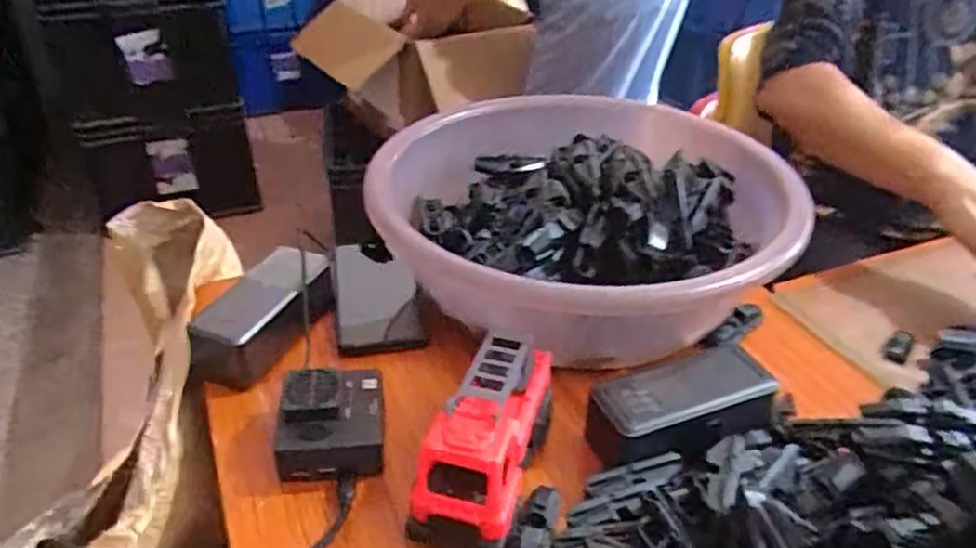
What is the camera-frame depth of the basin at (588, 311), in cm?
64.2
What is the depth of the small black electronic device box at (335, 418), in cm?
50.0
